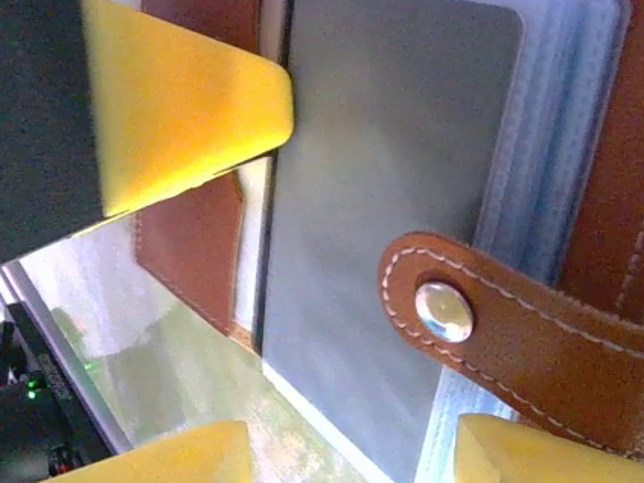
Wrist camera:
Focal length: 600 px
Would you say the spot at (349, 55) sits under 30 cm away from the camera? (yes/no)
yes
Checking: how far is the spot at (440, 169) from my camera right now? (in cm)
around 9.1 cm
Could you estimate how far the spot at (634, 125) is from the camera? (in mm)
around 73 mm
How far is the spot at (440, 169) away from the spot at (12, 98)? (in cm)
around 6.7 cm
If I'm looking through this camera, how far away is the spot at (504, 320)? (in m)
around 0.081 m
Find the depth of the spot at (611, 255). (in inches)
around 3.0 in
